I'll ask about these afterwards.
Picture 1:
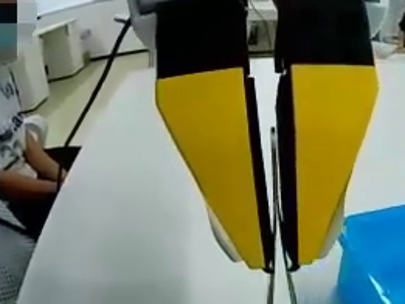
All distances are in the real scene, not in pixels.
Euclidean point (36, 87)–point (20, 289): 348.6 cm
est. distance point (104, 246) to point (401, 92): 52.0 cm
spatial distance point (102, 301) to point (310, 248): 17.8 cm
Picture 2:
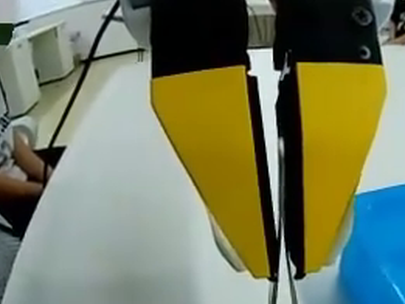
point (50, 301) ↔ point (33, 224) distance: 9.5 cm
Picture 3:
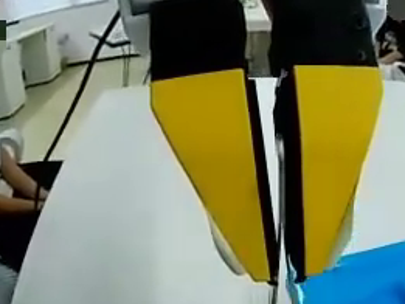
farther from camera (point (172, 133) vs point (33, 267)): point (33, 267)
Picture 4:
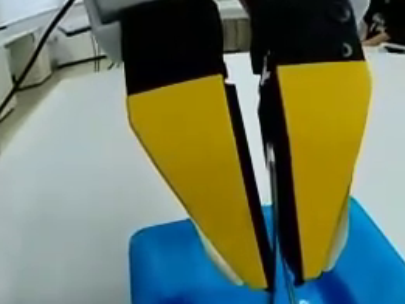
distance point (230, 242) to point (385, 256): 10.3 cm
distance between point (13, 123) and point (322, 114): 335.0 cm
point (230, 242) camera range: 6.5 cm
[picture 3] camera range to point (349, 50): 6.6 cm
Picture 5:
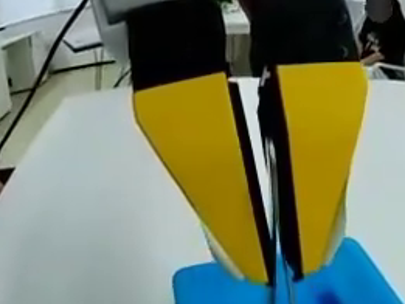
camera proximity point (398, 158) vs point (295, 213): point (295, 213)
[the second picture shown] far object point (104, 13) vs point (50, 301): point (104, 13)
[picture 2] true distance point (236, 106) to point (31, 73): 378.3 cm
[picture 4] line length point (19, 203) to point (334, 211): 31.3 cm
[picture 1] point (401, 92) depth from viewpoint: 49.4 cm
